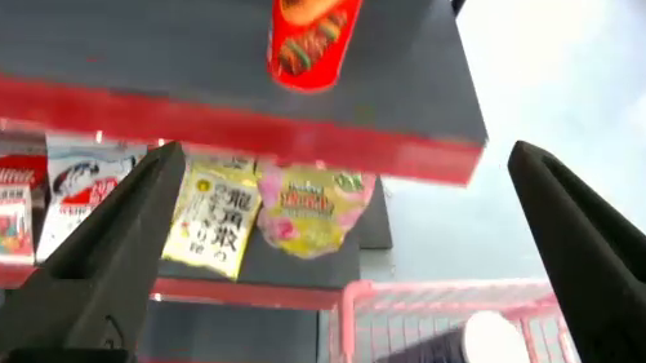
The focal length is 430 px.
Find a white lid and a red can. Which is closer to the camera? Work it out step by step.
White lid: at (498, 353), depth ≈ 37.6 cm
Red can: at (313, 9), depth ≈ 27.9 cm
Depths: 27.9 < 37.6
Answer: red can
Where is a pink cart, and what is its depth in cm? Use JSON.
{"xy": [418, 293], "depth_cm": 47.9}
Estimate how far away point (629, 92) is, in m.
2.009
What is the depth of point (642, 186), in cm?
170.9
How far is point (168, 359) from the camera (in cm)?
93.4
